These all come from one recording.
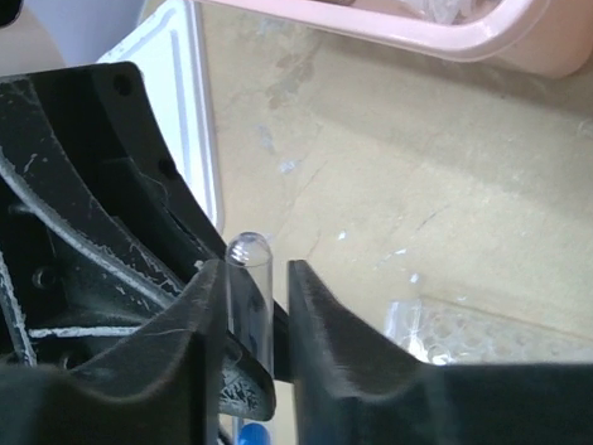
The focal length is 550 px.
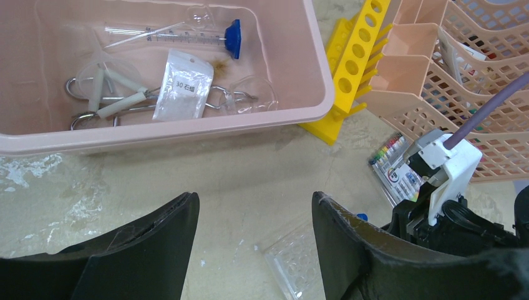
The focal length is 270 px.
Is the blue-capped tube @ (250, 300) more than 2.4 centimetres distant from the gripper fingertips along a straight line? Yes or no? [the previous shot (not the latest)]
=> no
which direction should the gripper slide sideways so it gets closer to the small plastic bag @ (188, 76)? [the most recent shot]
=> left
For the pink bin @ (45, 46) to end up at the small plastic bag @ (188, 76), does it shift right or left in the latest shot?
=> right
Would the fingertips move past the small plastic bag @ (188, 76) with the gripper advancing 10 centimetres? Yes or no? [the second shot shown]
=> no
